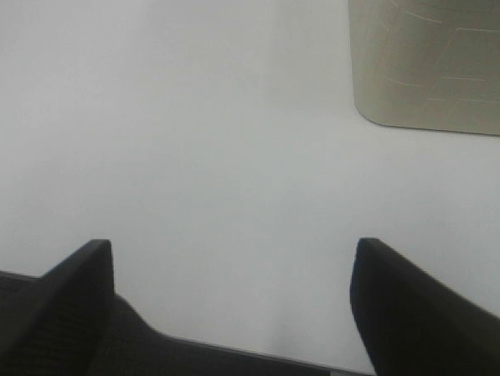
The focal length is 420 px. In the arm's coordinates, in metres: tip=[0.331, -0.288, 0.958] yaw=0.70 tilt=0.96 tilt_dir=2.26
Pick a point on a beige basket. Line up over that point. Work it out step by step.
Beige basket: at (429, 49)
Going straight down, the gripper lands at: (217, 374)
Offset right in the picture ≈ 0.149 m
Offset up in the picture ≈ 0.197 m
Picture right, in the arm's axes = (cos(yaw), sin(yaw)) = (cos(0.70), sin(0.70)) = (0.765, 0.644)
Picture up, in the arm's axes = (-sin(yaw), cos(yaw)) = (-0.644, 0.765)
Move = offset right × picture right + offset up × picture up = 0.149 × (0.765, 0.644) + 0.197 × (-0.644, 0.765) = (-0.013, 0.247) m
New position = tip + move = (0.331, -0.288) + (-0.013, 0.247) = (0.318, -0.041) m
Distance to move = √((-0.013)² + 0.247²) = 0.247 m
Lined up before the move (within 0.02 m)? 0.247 ≥ 0.02, so no
